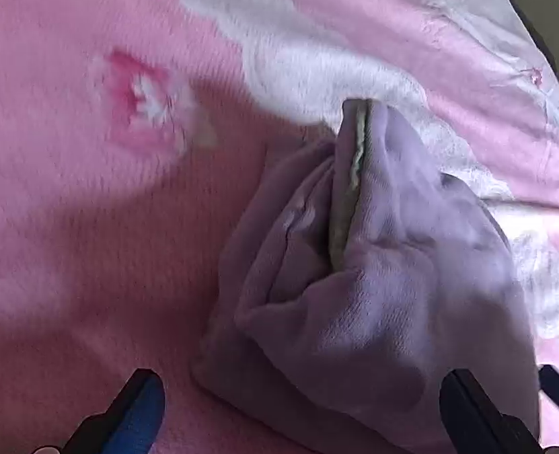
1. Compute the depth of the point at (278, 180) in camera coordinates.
17.0 centimetres.
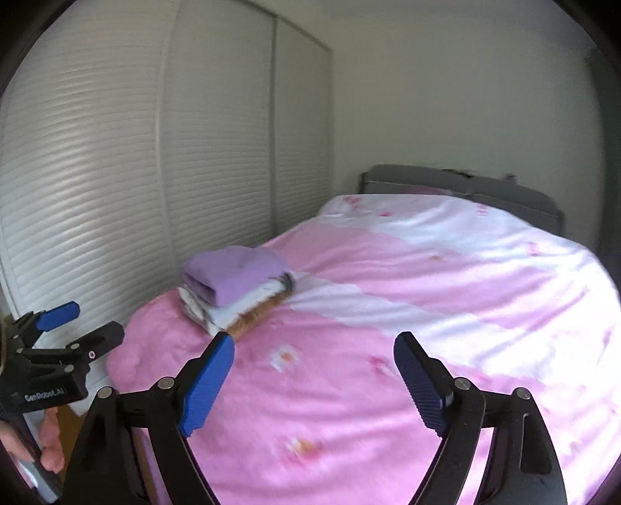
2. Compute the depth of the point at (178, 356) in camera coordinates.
43.0 centimetres.
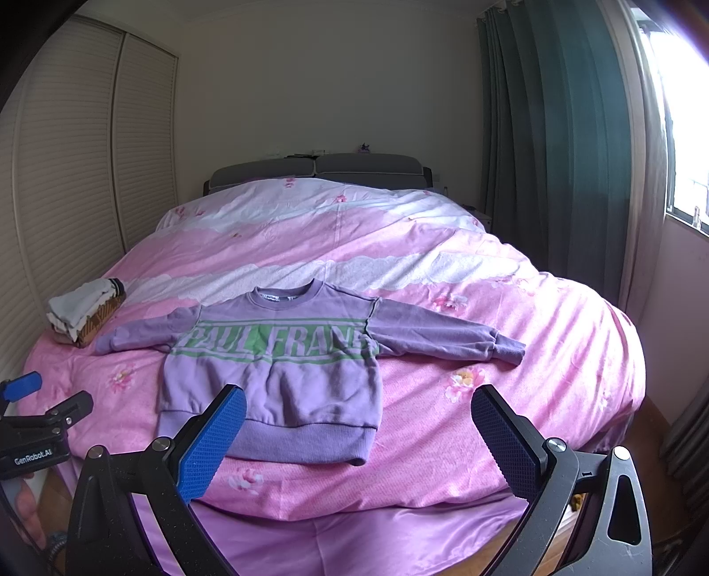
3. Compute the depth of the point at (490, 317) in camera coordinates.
48.7 centimetres.
